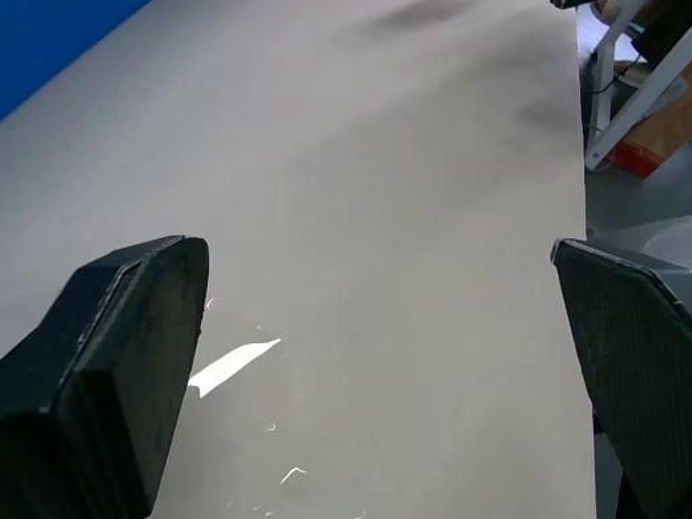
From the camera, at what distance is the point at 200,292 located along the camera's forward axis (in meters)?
0.10

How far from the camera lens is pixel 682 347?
0.204 ft

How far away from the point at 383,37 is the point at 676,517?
11.53 inches

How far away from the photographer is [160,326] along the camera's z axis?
7.2cm

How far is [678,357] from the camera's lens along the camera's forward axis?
0.206 feet

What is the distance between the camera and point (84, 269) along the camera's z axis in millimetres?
70

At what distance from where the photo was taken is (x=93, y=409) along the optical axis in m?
0.06

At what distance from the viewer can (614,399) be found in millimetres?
78

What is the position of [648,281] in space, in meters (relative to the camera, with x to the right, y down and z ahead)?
(0.041, 0.003, 0.069)

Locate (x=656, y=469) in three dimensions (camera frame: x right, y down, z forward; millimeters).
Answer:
(41, 28, 67)

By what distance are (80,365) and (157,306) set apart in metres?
0.01

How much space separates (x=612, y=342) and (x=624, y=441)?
1.4cm

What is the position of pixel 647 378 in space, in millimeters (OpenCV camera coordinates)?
(40, 16, 69)

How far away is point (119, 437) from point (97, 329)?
13 mm

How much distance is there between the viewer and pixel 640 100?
1.06m

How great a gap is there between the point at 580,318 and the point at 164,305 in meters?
0.07

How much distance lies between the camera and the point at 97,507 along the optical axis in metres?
0.06
